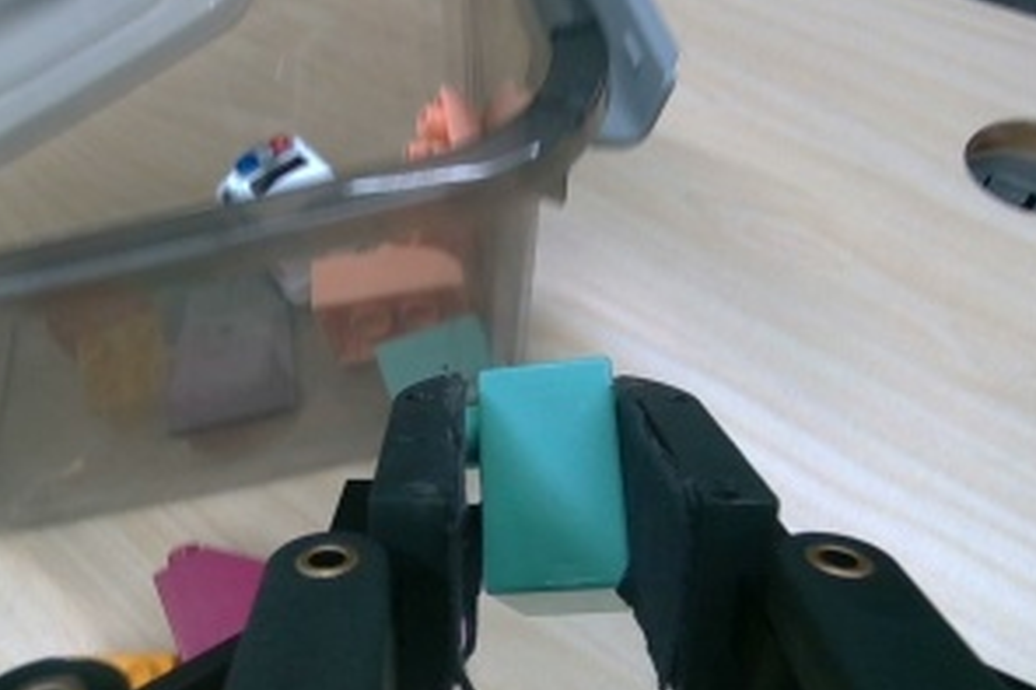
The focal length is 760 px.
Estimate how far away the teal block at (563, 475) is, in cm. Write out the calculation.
Actual span ≈ 1.8 cm
Edge pixels: (479, 479), (619, 473)
Apparent span = √((619 − 479)² + (479 − 473)²) = 140 px
Distance = focal length × actual span ÷ apparent span = 760 × 1.8 ÷ 140 = 9.8 cm
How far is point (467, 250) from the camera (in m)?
0.160
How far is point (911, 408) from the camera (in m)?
0.236
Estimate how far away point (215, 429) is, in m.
0.203
